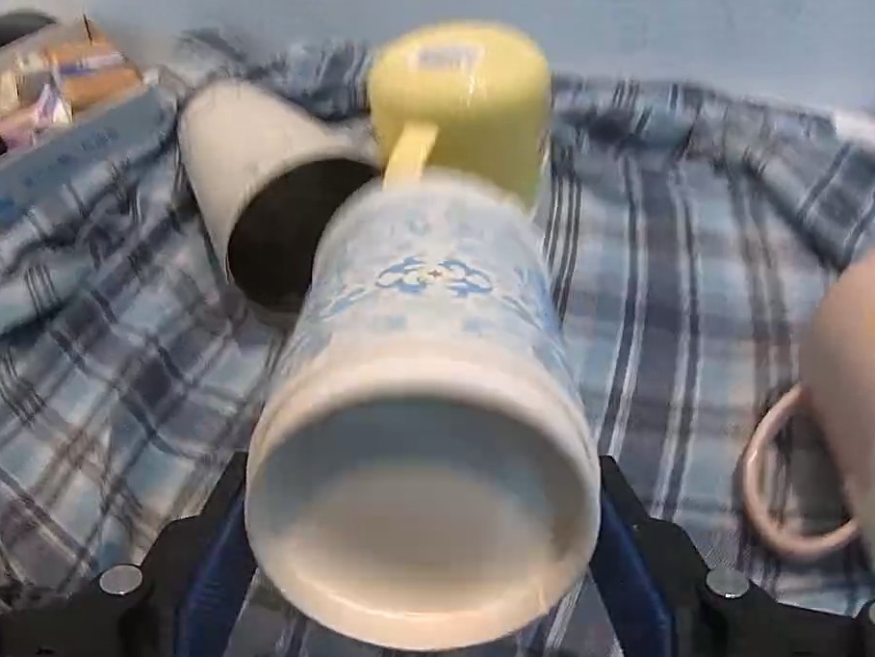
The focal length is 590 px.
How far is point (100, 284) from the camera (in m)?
0.293
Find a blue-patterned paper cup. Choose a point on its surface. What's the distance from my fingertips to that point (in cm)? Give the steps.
Where the fingertips would meet: at (422, 474), depth ≈ 12.9 cm
Blue-patterned paper cup: at (422, 452), depth ≈ 8.6 cm
Ahead = object depth - fingertip depth = 8.6 - 12.9 = -4.3 cm
Right of the fingertips ≈ 0.0 cm
Down from the fingertips ≈ -1.6 cm
Distance = sqrt(ahead^2 + right^2 + down^2) = sqrt((-4.3)^2 + 0.0^2 + (-1.6)^2) = 4.6 cm
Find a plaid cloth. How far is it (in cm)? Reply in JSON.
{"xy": [74, 382], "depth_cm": 26.7}
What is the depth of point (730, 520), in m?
0.180
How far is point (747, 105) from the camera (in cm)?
36.4
